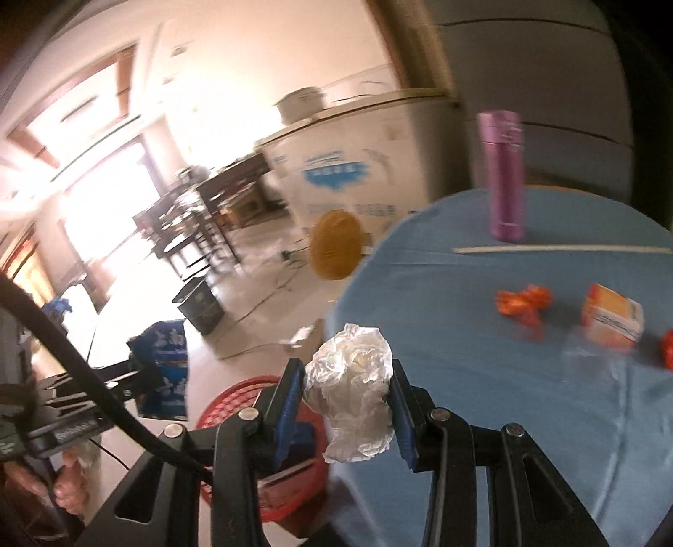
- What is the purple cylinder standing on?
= The table with the blue cover
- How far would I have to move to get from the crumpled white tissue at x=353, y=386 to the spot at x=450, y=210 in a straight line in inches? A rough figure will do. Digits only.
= 21
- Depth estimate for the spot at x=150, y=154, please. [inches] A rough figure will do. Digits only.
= 136
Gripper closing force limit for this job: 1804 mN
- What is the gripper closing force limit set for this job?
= 1804 mN
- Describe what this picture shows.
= A gripper holds a crumpled white item beside a blue-covered table with a few small things on it, in a bright room with a tiled floor and furniture in the background.
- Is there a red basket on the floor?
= Yes, there is.
